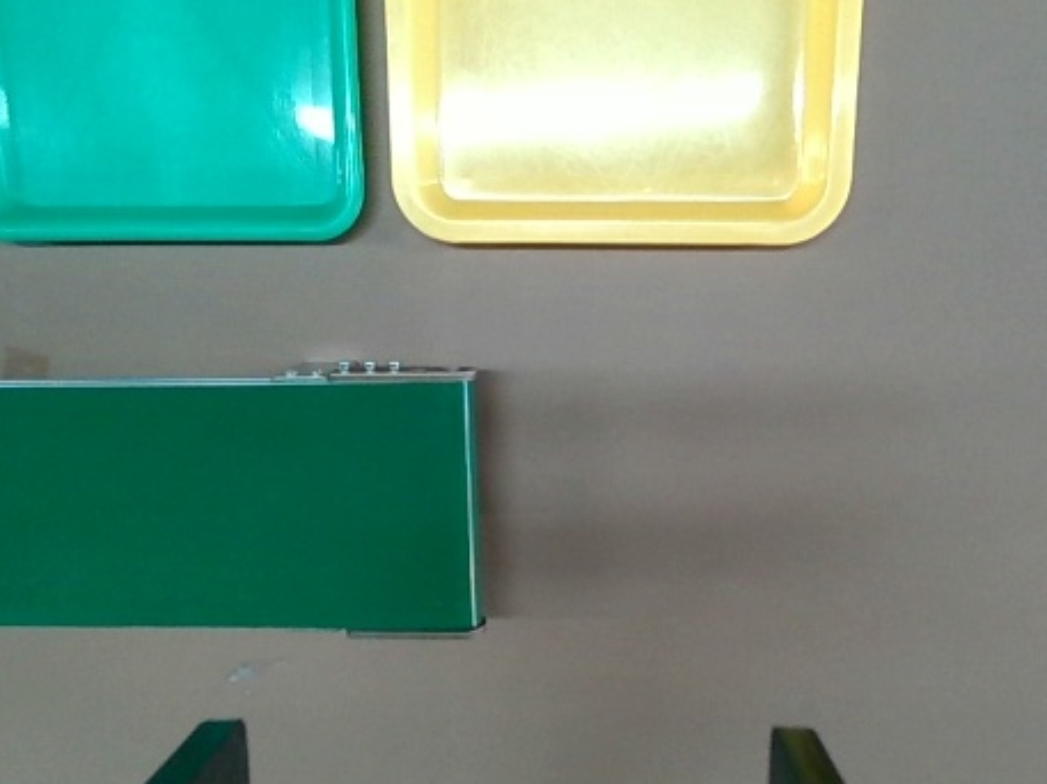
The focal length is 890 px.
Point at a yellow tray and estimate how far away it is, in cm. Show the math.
Location: (624, 53)
Edge pixels: (390, 58), (857, 58)
Apparent span = 857 − 390 = 467 px
Physical span ≈ 26.4 cm
Distance from the camera = focal length × physical span ÷ apparent span = 890 × 26.4 ÷ 467 = 50.3 cm
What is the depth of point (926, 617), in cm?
58.9
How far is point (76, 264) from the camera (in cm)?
56.2
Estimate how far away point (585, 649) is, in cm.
60.4
